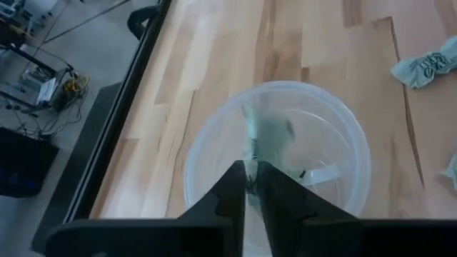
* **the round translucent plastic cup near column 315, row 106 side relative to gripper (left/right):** right
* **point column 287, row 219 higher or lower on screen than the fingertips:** lower
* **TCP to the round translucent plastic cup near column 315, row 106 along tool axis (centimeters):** 3.7
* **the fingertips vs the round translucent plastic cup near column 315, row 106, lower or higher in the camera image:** lower
